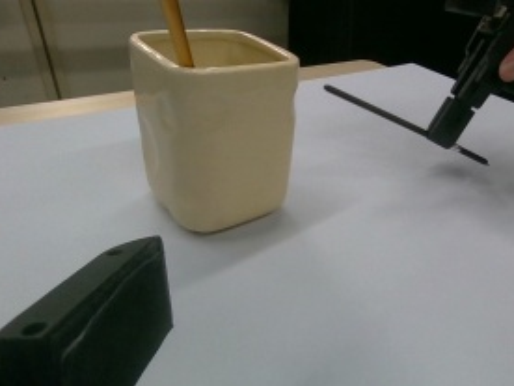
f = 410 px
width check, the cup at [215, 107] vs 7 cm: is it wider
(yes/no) Yes
